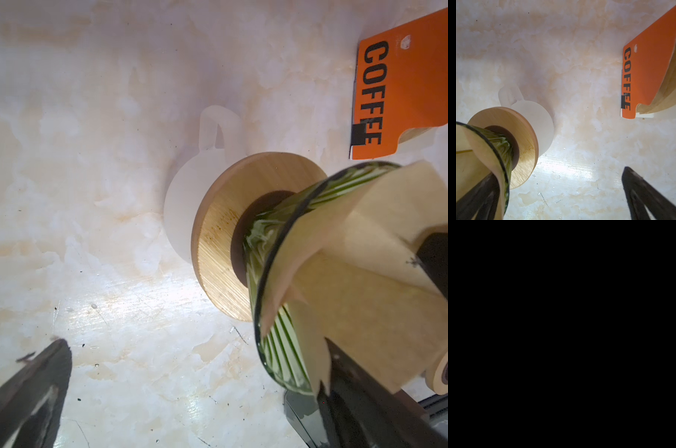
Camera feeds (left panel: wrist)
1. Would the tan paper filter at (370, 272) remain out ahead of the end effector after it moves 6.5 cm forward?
No.
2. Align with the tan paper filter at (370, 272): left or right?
right
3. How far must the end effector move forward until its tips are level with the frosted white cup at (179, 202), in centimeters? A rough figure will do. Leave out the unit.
15
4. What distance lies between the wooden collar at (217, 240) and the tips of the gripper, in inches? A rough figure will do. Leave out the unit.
2
